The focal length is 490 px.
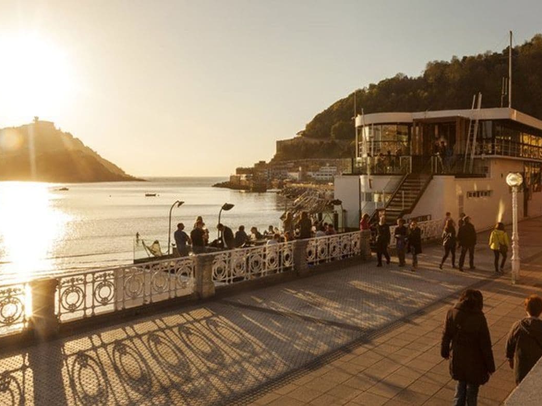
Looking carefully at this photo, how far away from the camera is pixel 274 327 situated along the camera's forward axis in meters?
10.2

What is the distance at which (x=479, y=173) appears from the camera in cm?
3081

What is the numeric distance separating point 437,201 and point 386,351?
1873cm

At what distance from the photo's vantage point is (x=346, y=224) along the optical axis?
96.9 feet

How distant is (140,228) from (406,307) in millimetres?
60333

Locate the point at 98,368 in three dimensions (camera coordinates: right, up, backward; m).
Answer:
(-2.78, -2.66, -7.88)

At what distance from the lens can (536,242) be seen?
76.6ft

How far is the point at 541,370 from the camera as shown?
4626 millimetres

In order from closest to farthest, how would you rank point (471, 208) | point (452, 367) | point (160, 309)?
point (452, 367), point (160, 309), point (471, 208)

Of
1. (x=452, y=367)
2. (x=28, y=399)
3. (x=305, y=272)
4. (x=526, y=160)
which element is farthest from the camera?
(x=526, y=160)

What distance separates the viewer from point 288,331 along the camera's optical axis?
9887mm

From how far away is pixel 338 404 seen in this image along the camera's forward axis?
6.52 meters

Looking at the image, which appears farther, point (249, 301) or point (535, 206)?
point (535, 206)

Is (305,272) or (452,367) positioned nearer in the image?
(452,367)

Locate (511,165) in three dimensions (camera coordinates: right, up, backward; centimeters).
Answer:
(1730, 272, -3498)

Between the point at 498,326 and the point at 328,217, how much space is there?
19.6m

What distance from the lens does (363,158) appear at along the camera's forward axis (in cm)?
3147

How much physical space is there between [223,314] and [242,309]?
2.09 feet

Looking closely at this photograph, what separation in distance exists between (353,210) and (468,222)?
45.8 ft

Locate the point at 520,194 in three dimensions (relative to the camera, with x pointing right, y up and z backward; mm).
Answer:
(18941, 666, -36872)

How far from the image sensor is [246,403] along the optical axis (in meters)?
6.66

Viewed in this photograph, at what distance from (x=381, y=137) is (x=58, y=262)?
91.1 ft

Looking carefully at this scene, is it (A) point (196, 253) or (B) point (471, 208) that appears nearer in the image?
(A) point (196, 253)
